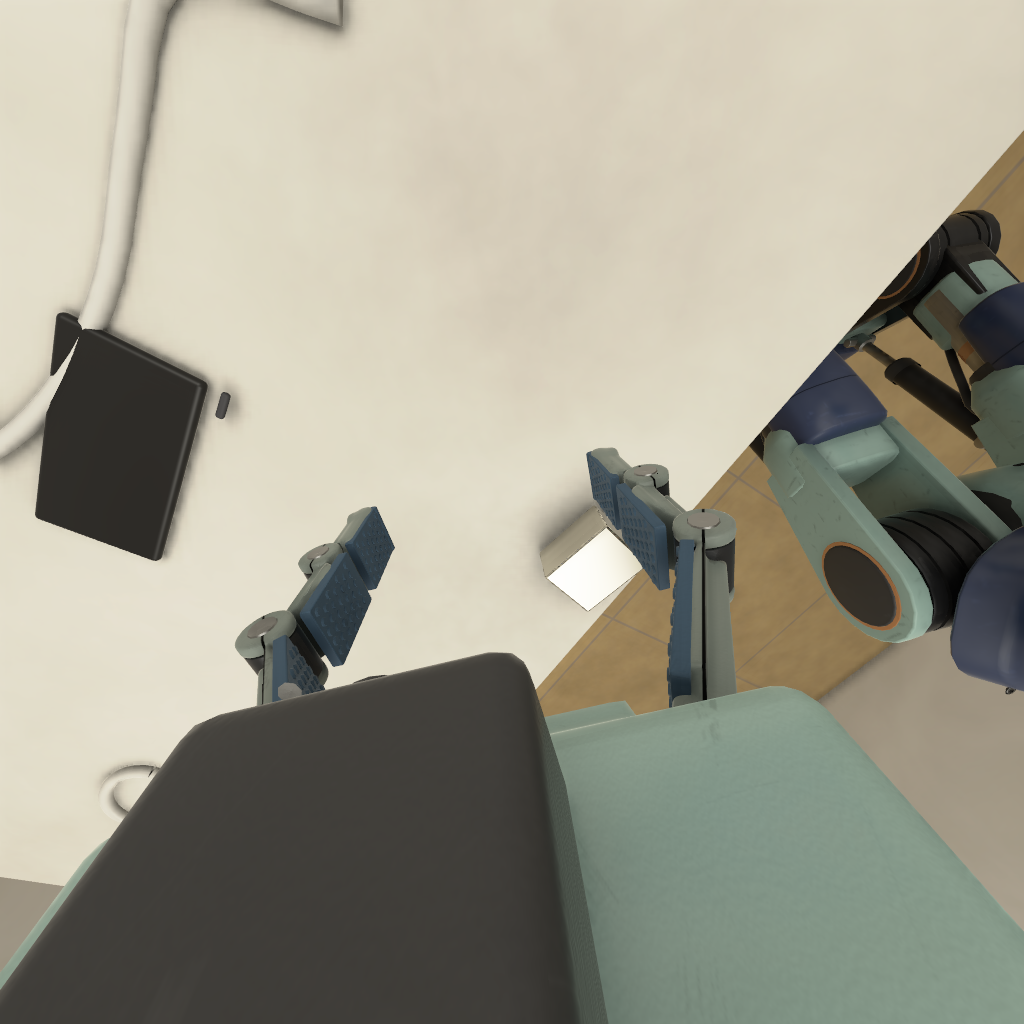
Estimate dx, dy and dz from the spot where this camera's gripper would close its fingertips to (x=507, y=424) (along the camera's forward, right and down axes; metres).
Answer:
(0.093, 0.008, -0.062)

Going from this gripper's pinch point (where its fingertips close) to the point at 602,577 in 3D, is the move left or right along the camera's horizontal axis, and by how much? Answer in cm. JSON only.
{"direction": "right", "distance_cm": 7.8}

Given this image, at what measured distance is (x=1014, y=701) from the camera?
116.7cm

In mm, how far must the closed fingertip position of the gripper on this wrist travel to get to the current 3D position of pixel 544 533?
139

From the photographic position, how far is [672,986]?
2.8 centimetres

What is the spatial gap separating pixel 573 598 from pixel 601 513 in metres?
0.068

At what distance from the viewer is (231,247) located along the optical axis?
0.212 m

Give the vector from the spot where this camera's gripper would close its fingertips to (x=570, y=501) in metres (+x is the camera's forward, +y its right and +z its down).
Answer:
(0.122, 0.056, -0.009)

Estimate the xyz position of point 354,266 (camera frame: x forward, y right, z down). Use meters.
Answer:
(0.219, -0.090, -0.140)

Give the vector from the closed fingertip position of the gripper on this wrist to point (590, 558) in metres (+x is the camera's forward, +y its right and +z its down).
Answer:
(0.104, 0.068, 0.032)

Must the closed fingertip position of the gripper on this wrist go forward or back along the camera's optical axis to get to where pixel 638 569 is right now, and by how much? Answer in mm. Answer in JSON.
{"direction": "forward", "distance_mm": 111}

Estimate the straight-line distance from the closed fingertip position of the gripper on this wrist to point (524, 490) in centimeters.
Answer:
11.9

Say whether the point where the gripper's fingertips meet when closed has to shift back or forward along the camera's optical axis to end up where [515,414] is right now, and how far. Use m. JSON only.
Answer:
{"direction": "forward", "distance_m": 0.090}

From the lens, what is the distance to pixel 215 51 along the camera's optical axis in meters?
0.179

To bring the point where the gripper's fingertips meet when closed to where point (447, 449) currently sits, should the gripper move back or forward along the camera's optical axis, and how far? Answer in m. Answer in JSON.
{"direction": "forward", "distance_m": 0.098}

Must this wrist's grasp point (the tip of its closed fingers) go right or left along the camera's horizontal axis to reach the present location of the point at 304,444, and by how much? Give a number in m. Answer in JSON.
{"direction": "left", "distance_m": 0.130}

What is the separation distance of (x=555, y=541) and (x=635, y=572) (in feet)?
0.209

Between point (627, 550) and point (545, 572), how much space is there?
0.061 m

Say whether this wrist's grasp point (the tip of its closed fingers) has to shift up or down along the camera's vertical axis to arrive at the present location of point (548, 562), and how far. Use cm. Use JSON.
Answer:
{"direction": "down", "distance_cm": 3.7}

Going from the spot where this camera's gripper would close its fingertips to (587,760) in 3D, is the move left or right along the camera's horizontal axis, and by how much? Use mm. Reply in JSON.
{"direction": "right", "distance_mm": 20}
